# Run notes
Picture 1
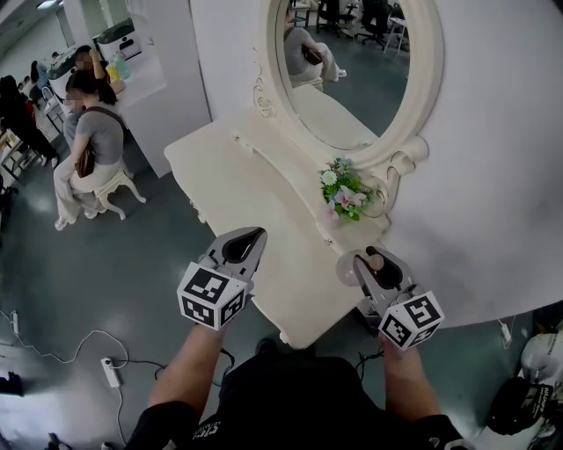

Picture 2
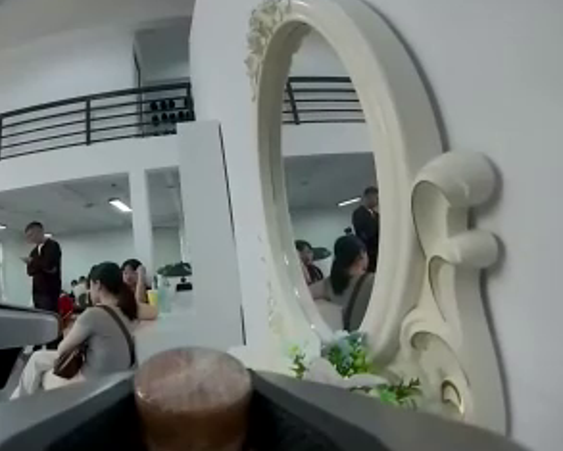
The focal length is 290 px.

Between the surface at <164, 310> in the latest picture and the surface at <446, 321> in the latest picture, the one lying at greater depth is the surface at <164, 310> in the latest picture.
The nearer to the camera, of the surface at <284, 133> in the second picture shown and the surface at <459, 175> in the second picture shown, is the surface at <459, 175> in the second picture shown.
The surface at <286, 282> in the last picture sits 27.4 inches from the camera.
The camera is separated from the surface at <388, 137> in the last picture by 11.0 inches.
